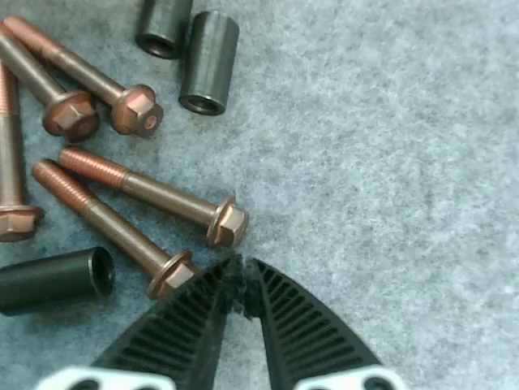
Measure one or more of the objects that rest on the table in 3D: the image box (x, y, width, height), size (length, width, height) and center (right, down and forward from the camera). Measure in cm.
- copper flange bolt: [59, 147, 190, 101], [7.2, 1.7, 1.6], [-3.9, 0.1, 13.2] cm
- copper flange bolt: [4, 16, 159, 120], [7.3, 1.8, 1.6], [-6.9, -4.4, 13.9] cm

